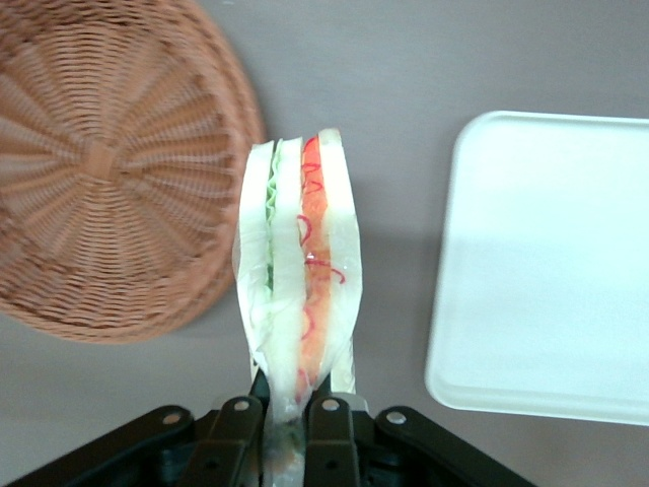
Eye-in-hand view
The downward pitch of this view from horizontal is 77°.
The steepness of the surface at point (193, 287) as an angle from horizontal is 59°.
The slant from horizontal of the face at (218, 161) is 7°.
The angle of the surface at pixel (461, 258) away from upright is 89°.
